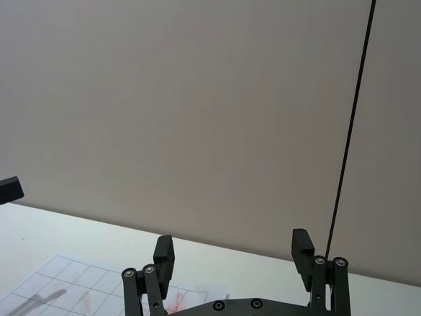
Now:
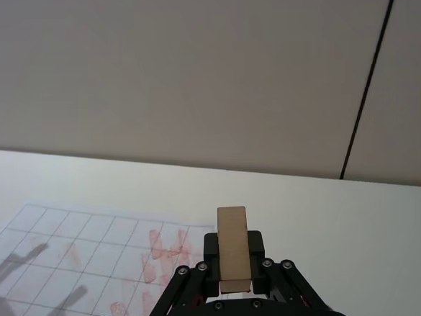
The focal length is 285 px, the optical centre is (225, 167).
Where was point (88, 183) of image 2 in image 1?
[110, 245]
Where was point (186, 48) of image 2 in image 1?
[204, 150]
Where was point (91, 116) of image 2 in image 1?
[124, 190]
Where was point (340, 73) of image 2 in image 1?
[314, 178]
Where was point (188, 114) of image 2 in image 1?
[200, 198]
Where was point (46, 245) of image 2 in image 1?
[65, 290]
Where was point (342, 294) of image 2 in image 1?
out of view
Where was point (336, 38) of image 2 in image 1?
[310, 154]
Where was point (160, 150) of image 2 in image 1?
[173, 224]
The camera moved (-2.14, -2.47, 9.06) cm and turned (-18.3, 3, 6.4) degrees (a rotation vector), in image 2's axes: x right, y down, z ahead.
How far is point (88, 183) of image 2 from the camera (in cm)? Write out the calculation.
In image 1: (110, 245)
Lens distortion: small
Without the rotation = (110, 245) rotated by (18.3, -3, -6.4) degrees = (102, 166)
Disparity in y = 166 − 183 = -17 px
Pixels from centre = 166 − 167 = -1 px
Depth = (focal length × move down − pixels from centre × move ahead) / disparity = (285 × (-2.47) − (-1) × 9.06) / (-17) = (-703.95 − (-9.06)) / (-17) = -694.89 / (-17) = 40.9 cm
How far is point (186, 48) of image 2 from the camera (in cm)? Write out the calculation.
In image 1: (204, 150)
Lens distortion: small
Without the rotation = (204, 150) rotated by (18.3, -3, -6.4) degrees = (179, 57)
Disparity in y = 57 − 48 = 9 px, too small to triangulate
Depth ≈ 31.1 cm
